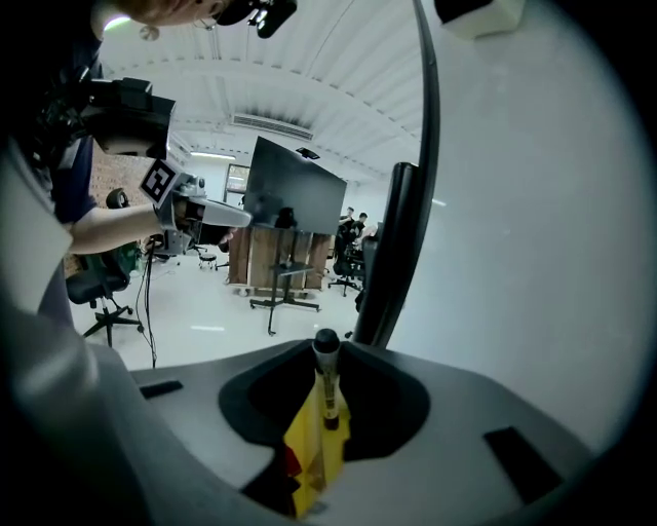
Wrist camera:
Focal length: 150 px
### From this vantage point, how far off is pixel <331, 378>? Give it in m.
0.090 m

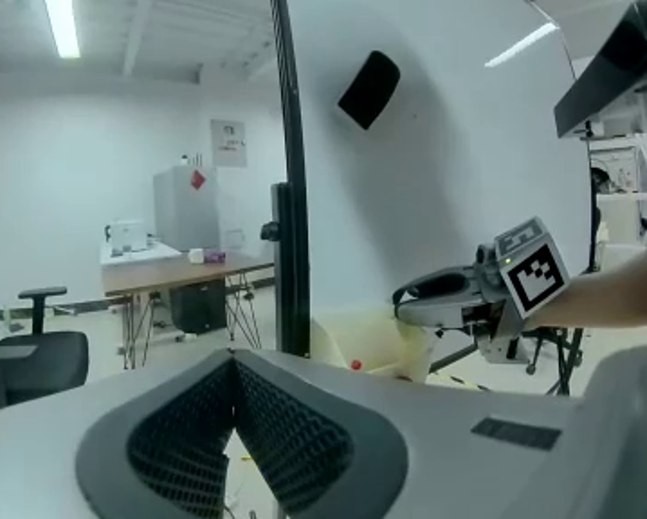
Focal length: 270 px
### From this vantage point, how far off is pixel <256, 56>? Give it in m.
2.697 m

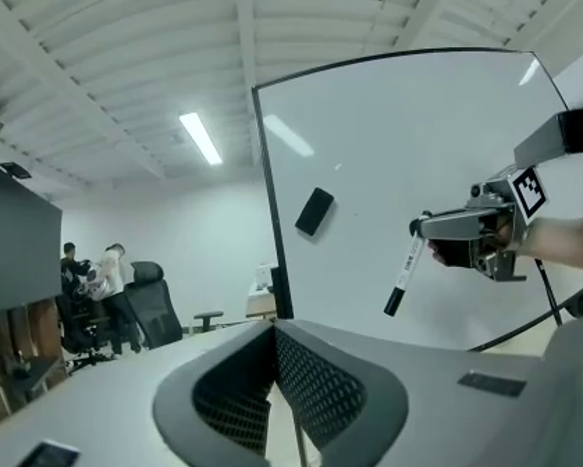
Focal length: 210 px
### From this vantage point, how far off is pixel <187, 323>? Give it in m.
3.215 m

